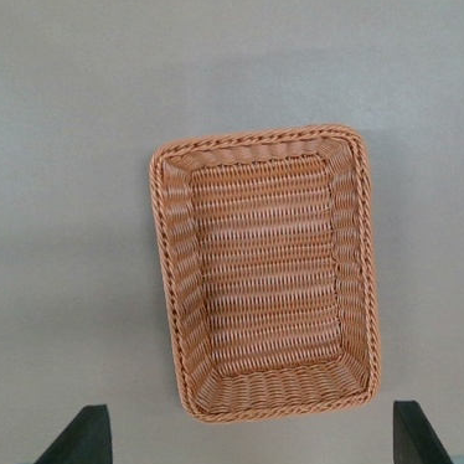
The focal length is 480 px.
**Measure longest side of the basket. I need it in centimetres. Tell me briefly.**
Best guess, 34.1 centimeters.

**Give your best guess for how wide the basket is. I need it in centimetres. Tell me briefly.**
About 24.3 centimeters across.

